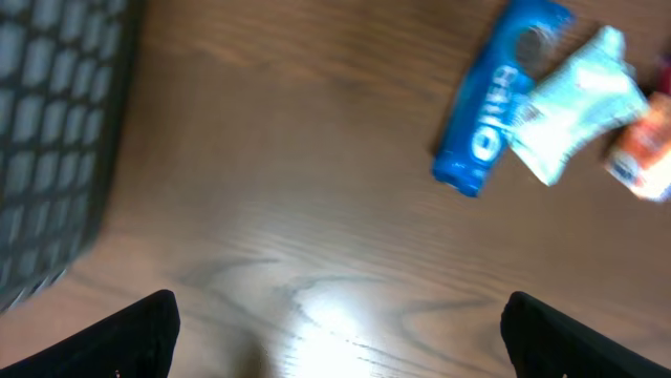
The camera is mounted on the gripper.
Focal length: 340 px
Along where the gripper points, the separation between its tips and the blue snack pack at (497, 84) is 24 centimeters.
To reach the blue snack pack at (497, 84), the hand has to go right.
